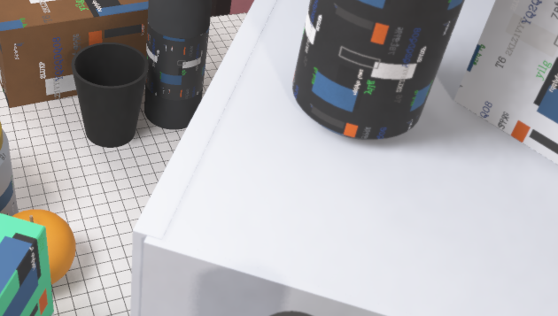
1. Give me the depth of the cup located at x=110, y=103. Answer in a sentence.
Along the camera's viewing axis, the cup located at x=110, y=103 is 25.8 inches out.
2. distance camera the box located at x=59, y=31
Answer in a sentence.
In camera coordinates, the box located at x=59, y=31 has a depth of 27.1 inches.
3. How far is the box located at x=59, y=31 from point x=24, y=194? Answer in a sentence.
The actual distance between the box located at x=59, y=31 and point x=24, y=194 is close to 6.5 inches.
4. Guess how far point x=550, y=69 is from the lens. Answer in a sentence.
The z-distance from the camera to point x=550, y=69 is 13.0 inches.
